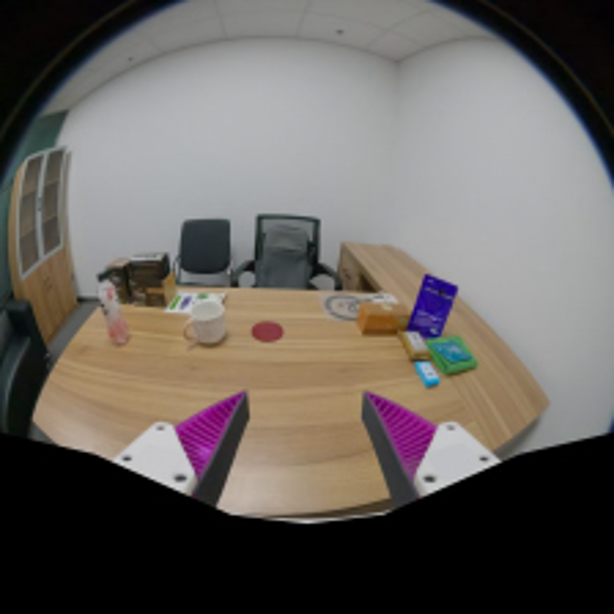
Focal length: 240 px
Seen from the camera, the spot at [239, 179] lies at a depth of 1581 mm.
The segment joining the spot at [239, 179] and the purple box at pixel [434, 308] has a length of 1603 mm.
Measured from the camera, the farther of the long wooden table at pixel [289, 398] and the spot at [412, 442] is the long wooden table at pixel [289, 398].
Seen from the camera, the plate at pixel [349, 308] lies at a depth of 817 mm.
Weighing the spot at [280, 234] against the small pink cup at pixel [116, 333] for camera distance, the nearer is the small pink cup at pixel [116, 333].
The distance between the lens and the purple box at pixel [434, 308] is 680 mm.
Of the two, the spot at [259, 333] and the spot at [165, 171], the farther is the spot at [165, 171].
